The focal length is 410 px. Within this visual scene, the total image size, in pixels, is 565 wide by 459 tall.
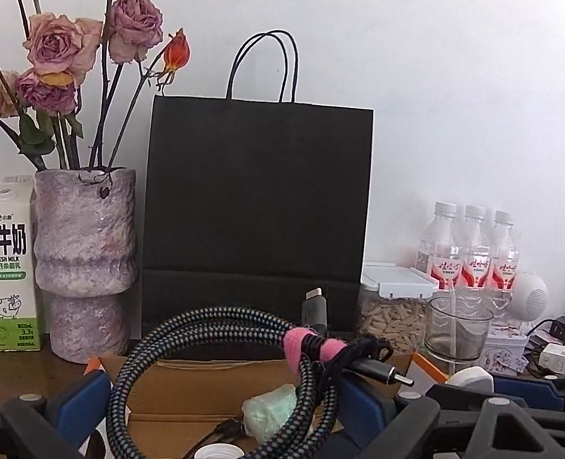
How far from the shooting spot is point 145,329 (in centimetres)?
45.4

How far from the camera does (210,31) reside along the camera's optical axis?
1.736 ft

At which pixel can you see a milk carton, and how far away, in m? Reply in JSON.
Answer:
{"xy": [7, 262], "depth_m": 0.432}

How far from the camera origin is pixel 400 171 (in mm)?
597

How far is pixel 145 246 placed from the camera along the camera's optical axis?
44.6 centimetres

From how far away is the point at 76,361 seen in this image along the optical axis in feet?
1.47

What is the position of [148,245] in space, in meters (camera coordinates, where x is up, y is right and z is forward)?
(-0.017, -0.151, 0.446)

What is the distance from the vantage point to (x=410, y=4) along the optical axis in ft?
1.86

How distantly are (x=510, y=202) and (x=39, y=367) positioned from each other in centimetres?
75.7

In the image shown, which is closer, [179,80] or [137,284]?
[137,284]

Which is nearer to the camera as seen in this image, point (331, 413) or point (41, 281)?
point (331, 413)

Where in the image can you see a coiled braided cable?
[220,401]

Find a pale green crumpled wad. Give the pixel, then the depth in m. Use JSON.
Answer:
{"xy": [272, 409], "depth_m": 0.324}

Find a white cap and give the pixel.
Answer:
(220, 453)

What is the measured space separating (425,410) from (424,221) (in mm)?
560

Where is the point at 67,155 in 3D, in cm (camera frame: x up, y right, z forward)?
(9.0, -23.8, 41.5)

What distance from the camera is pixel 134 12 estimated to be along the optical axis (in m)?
0.35

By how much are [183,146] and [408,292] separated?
1.044 feet

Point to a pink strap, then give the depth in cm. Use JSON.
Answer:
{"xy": [293, 349], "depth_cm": 14.8}

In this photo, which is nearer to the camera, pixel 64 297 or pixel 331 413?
pixel 331 413

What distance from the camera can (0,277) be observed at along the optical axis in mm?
430

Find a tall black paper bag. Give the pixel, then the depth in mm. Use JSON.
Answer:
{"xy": [258, 212], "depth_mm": 463}

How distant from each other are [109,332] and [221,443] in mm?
220
